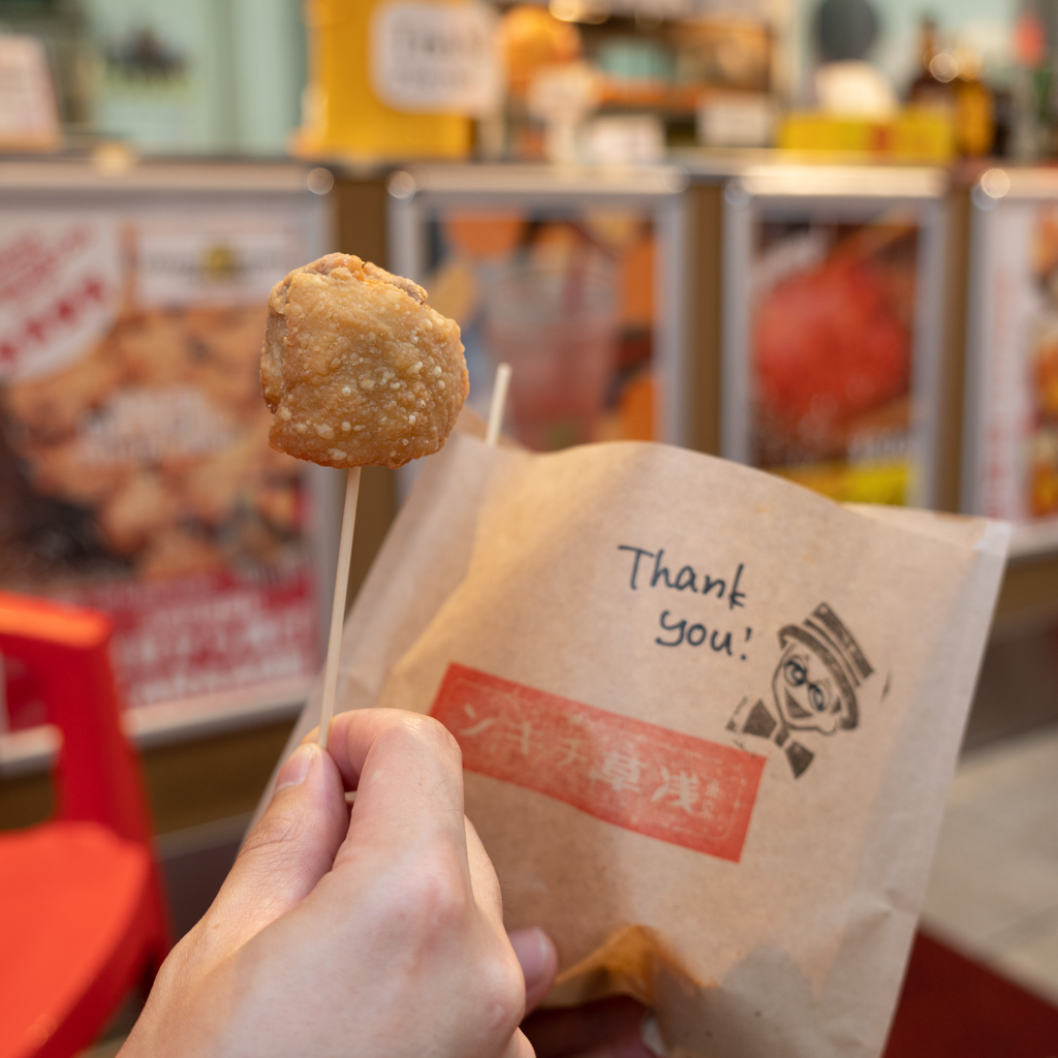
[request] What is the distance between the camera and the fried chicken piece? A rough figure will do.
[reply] 346 millimetres.
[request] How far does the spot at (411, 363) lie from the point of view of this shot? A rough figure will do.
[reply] 349 millimetres.
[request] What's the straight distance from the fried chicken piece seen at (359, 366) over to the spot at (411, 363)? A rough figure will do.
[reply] 11 millimetres.
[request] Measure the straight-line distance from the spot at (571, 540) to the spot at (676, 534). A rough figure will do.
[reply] 25 millimetres.
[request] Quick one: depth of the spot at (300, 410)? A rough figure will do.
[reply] 344 millimetres.
